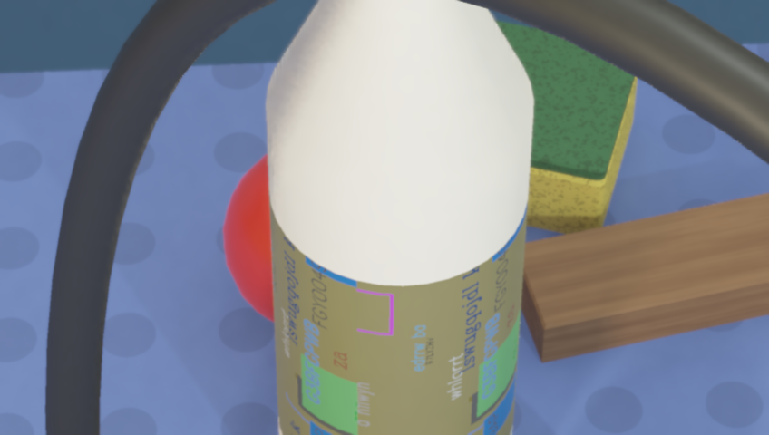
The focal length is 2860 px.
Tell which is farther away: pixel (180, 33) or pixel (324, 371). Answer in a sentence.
I think pixel (324, 371).

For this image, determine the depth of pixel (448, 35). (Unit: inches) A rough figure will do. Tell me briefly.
Looks like 30 inches.

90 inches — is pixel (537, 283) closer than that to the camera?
yes

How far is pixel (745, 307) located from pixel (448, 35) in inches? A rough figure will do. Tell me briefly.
Roughly 10 inches.

